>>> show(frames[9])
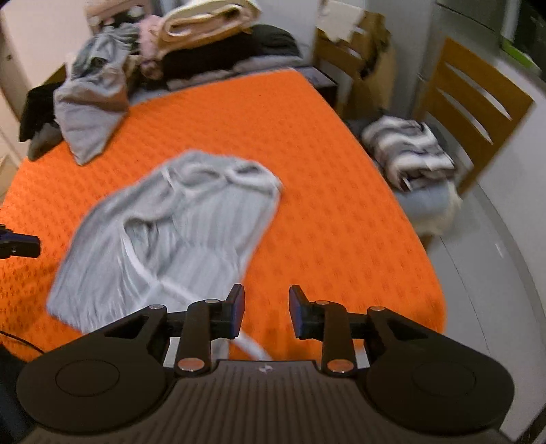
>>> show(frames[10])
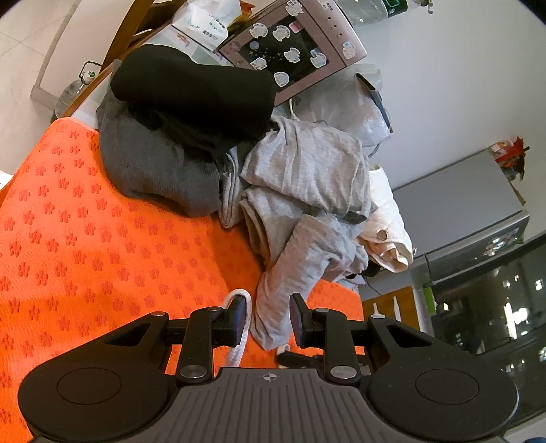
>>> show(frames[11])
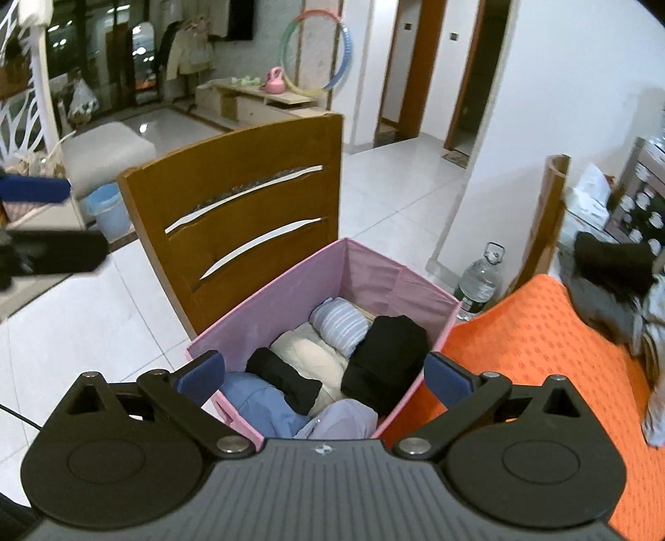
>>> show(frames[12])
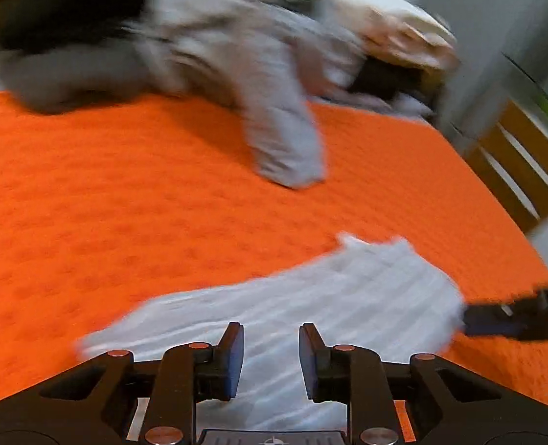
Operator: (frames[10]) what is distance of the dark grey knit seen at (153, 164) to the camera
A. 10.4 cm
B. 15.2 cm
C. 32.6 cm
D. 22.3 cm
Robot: D. 22.3 cm
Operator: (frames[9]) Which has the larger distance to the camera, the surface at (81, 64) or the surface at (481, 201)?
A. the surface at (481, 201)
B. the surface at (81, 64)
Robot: A. the surface at (481, 201)
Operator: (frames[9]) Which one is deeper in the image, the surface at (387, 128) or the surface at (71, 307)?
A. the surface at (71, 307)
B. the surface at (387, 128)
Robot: B. the surface at (387, 128)
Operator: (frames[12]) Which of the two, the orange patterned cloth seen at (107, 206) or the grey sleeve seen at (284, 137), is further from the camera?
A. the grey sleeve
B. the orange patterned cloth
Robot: A. the grey sleeve
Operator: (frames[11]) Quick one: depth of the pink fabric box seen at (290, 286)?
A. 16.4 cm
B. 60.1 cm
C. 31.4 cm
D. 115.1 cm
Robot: B. 60.1 cm
